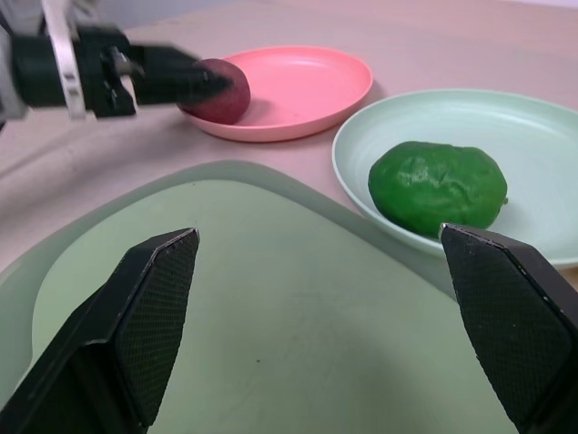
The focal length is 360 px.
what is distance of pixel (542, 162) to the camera About 25.5cm
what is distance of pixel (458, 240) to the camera About 9.3cm
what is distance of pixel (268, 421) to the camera About 15.0cm
